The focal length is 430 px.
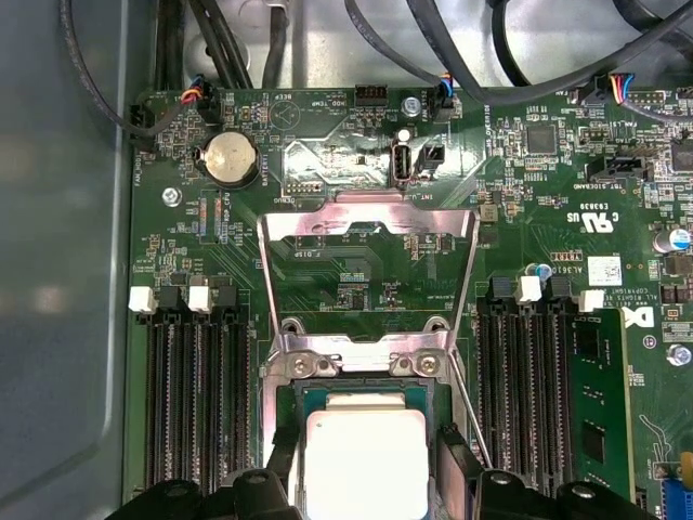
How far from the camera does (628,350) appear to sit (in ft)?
0.536

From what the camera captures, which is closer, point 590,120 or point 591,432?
point 591,432

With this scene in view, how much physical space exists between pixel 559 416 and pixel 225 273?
13.5 cm

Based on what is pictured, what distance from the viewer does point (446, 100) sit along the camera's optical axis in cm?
15.6

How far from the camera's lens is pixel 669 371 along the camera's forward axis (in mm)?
163

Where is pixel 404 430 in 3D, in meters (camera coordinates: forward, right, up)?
(0.149, 0.021, -0.058)

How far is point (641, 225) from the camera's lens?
168 millimetres

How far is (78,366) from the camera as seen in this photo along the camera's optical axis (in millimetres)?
137

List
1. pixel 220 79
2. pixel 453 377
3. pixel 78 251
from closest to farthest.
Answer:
pixel 78 251 < pixel 453 377 < pixel 220 79

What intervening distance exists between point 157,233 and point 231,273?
33 millimetres

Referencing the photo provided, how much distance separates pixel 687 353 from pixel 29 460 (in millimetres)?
222

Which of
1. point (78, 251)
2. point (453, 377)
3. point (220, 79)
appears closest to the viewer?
point (78, 251)

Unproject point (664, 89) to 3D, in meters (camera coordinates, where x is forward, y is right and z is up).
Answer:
(0.173, 0.130, 0.071)

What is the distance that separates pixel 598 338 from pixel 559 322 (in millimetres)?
17

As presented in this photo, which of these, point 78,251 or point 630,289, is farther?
point 630,289

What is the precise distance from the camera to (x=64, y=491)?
0.130m

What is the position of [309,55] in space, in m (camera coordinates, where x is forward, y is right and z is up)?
(0.188, -0.015, 0.092)

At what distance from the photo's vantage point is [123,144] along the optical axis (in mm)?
164

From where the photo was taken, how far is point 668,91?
0.566 feet

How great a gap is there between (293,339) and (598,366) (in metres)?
0.105

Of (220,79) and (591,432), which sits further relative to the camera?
(220,79)

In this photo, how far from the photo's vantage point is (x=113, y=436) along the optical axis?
155 mm
